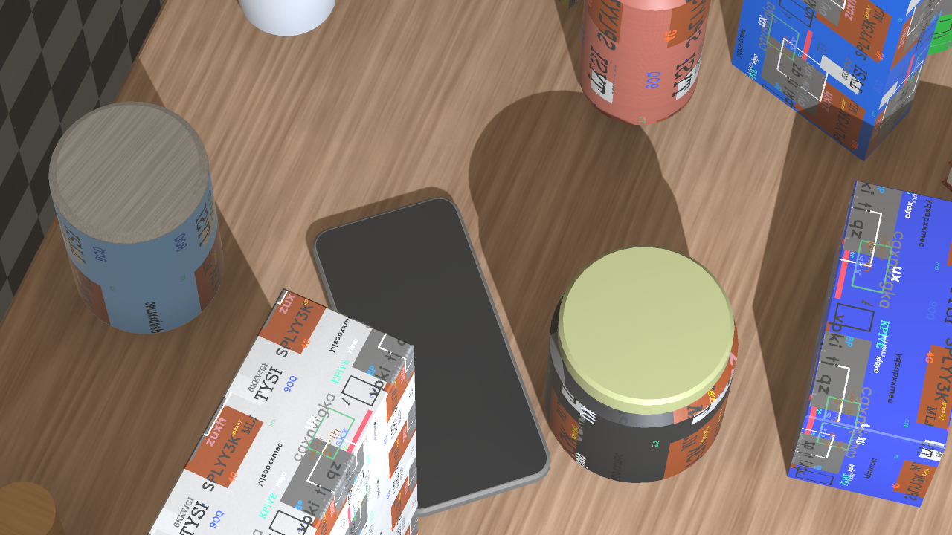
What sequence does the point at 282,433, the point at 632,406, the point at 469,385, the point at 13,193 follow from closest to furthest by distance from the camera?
the point at 282,433, the point at 632,406, the point at 469,385, the point at 13,193

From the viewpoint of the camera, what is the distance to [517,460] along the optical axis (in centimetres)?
137.3

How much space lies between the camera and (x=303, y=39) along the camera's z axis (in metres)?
1.480

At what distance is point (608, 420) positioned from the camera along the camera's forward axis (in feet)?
4.295

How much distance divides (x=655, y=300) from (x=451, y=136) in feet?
0.627

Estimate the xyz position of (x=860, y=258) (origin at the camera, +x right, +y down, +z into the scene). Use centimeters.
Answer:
(18.0, -0.4, 134.4)

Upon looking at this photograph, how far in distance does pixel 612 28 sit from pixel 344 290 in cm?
18.4

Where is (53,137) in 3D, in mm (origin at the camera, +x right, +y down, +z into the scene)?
(-336, -104, 2277)

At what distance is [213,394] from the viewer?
1395mm

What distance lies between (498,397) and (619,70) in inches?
6.78

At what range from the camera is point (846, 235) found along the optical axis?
1.349 m

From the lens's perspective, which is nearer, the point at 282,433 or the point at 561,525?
the point at 282,433

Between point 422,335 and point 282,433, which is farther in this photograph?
point 422,335

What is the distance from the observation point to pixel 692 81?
1443mm

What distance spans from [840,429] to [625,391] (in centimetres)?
10.3

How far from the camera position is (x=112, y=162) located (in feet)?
4.347

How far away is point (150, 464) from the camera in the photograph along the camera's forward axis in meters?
1.379
